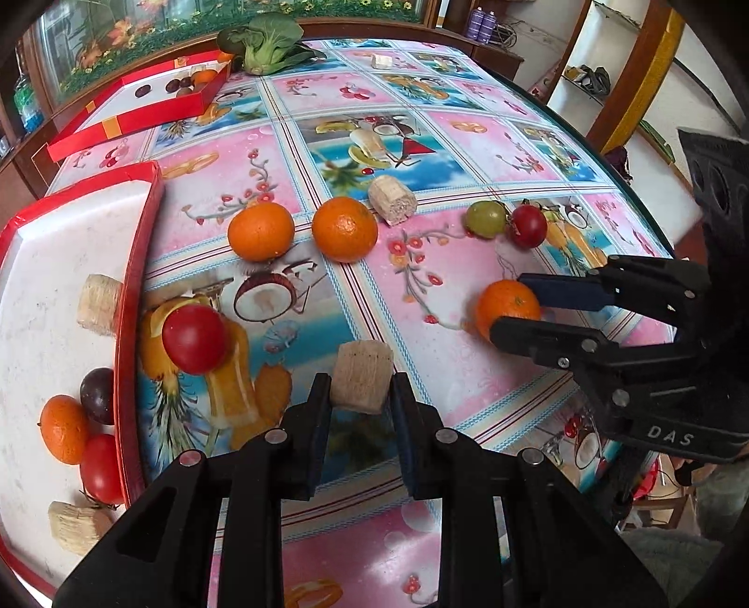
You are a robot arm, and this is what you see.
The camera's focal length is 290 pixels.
Imagine a barrier running down the right edge of the frame. Which would be nearer to it sideways, the beige cut fruit chunk or the green fruit at (486, 219)?
the green fruit
Would a coin placed midway between the green fruit at (486, 219) and the beige cut fruit chunk be on the left of the beige cut fruit chunk in the photo?
no
Moving the green fruit at (486, 219) and the beige cut fruit chunk only sideways so that one eclipses the other as seen from the camera, which gets eclipsed, the green fruit at (486, 219) or the beige cut fruit chunk?
the green fruit
